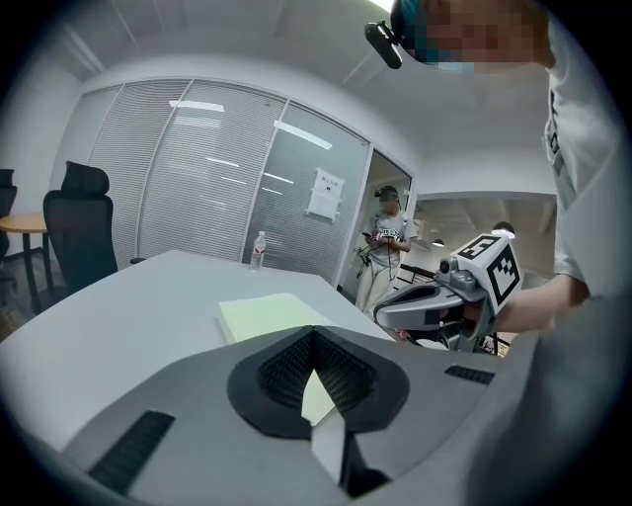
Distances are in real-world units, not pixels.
> how far apart the point at x=323, y=118 and the point at x=227, y=241
1.64 m.
> If you stretched a string from the point at x=245, y=214 straight to the point at x=356, y=216, how long would it be?
1.19 m.
> Need depth of the point at x=323, y=118 from the camera.
1.29 m.
> The point at x=333, y=256 further away than the point at x=245, y=214? Reply YES or NO.
YES.
> Is the point at x=214, y=228 in excess of 0.6 m from the lens? Reply YES or NO.
YES.
> Estimate the camera's range to the point at x=227, y=241.
1.24 m.
> What's the range from the camera to the point at x=280, y=166?
1.28 m.
> Report the depth value at the point at x=356, y=216.
1.66 m.
